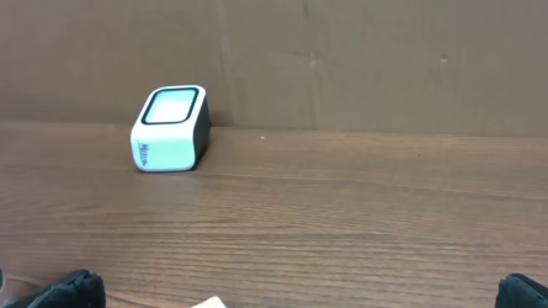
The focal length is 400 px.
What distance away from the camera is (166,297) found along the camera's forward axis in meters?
0.358

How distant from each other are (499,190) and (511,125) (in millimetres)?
161

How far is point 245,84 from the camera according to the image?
66.7 centimetres

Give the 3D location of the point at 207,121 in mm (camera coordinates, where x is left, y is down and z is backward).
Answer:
(100, -50, -622)

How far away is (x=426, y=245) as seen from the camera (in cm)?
37.4

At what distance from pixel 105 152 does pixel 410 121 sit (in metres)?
0.486

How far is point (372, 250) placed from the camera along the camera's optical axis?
37.7 centimetres

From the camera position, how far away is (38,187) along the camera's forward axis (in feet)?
1.889

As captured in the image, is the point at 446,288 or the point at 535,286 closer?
the point at 535,286

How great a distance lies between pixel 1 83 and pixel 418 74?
849 millimetres

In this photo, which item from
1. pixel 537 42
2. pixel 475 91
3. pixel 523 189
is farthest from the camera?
pixel 475 91

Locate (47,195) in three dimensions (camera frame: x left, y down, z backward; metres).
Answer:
(0.298, 0.054, -0.554)

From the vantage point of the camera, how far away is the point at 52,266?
1.369 ft

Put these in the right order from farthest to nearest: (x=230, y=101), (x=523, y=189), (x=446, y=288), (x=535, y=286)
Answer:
(x=230, y=101) > (x=523, y=189) > (x=446, y=288) > (x=535, y=286)

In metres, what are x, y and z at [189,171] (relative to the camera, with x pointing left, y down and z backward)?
(0.117, 0.025, -0.571)

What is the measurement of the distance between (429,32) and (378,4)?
3.15 inches

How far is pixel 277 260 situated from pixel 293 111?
326 mm

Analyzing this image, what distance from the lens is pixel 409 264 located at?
355 millimetres

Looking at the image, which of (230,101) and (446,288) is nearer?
(446,288)

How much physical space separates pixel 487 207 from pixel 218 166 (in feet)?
1.141

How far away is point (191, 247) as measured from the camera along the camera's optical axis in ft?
1.370

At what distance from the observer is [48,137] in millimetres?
758
